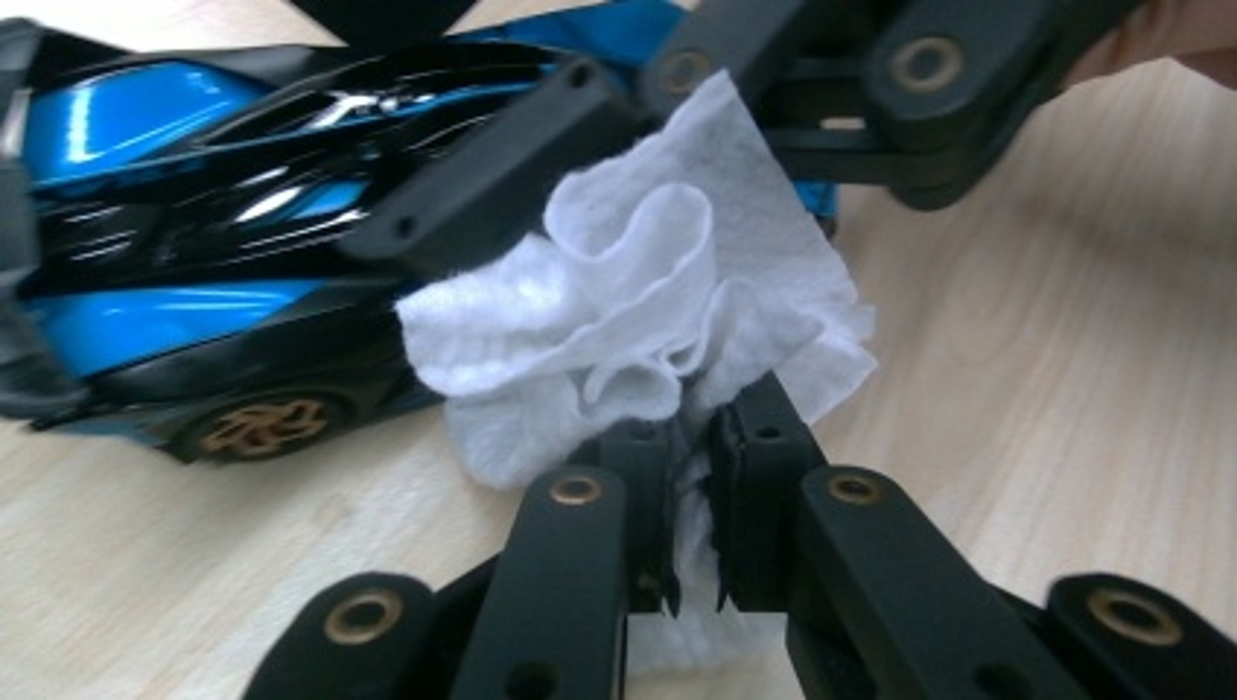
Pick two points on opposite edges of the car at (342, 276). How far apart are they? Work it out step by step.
Real size ≈ 6.5 cm
Edge pixels: (336, 47), (347, 426)
Size in the image = √((347 - 336)² + (426 - 47)²) = 379 px
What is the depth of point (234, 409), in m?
0.086
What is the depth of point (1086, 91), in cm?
19.0
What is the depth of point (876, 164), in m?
0.063
